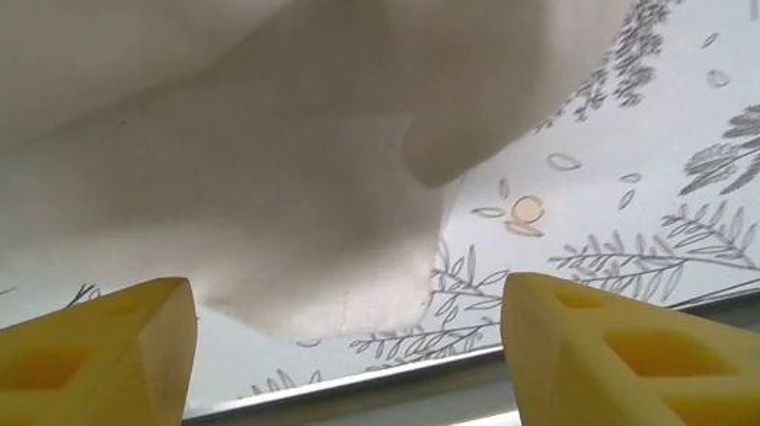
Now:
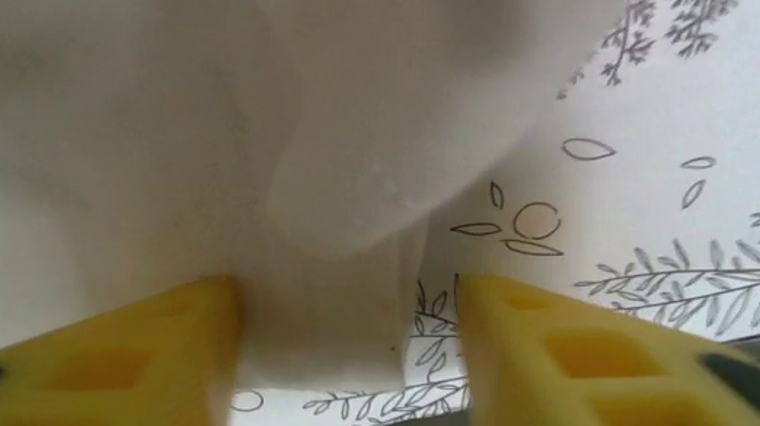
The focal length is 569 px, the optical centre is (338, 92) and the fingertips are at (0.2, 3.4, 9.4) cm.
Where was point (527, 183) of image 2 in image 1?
[524, 182]
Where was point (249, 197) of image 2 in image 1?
[349, 157]
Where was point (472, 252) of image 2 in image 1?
[484, 229]
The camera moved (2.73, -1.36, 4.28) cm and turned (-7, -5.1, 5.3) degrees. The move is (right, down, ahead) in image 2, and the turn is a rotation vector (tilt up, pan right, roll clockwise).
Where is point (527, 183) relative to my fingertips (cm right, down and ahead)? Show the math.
Match in image 1: (524, 182)
Lens distortion: small
With the camera's turn undone = (524, 182) rotated by (7, 5.1, -5.3) degrees = (584, 93)
Disparity in y = 93 - 183 = -90 px
Pixels from centre = 93 - 92 = 1 px
Depth = (focal length × move down - pixels from centre × move ahead) / disparity = (569 × (-1.36) - 1 × 4.28) / (-90) = (-773.84 - 4.28) / (-90) = -778.12 / (-90) = 8.6 cm
Right of the camera = (x - centre x) × depth / focal length = (527 - 338) × 8.6 / 569 = 2.9 cm
Down from the camera = (y - centre y) × depth / focal length = (183 - 92) × 8.6 / 569 = 1.4 cm
From the fingertips = (right, down, depth) - fingertips = (2.9, 1.4, 8.6) - (0.2, 3.4, 9.4) = (2.7, -2.0, -0.8) cm
Is that point where the fingertips would close? no
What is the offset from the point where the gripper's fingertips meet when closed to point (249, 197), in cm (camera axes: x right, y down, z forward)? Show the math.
Match in image 1: (349, 157)
Lens distortion: small
With the camera's turn undone = (349, 157) rotated by (7, 5.1, -5.3) degrees = (402, 84)
Disparity in x = 402 - 249 = 153 px
Pixels from centre = 402 - 338 = 64 px
Depth = (focal length × move right - pixels from centre × move ahead) / disparity = (569 × 2.73 - 64 × 4.28) / 153 = (1553.37 - 273.92) / 153 = 1279.45 / 153 = 8.4 cm
Right of the camera = (x - centre x) × depth / focal length = (249 - 338) × 8.4 / 569 = -1.3 cm
Down from the camera = (y - centre y) × depth / focal length = (197 - 92) × 8.4 / 569 = 1.6 cm
From the fingertips = (right, down, depth) - fingertips = (-1.3, 1.6, 8.4) - (0.2, 3.4, 9.4) = (-1.5, -1.8, -1.0) cm
Is that point where the fingertips would close? no
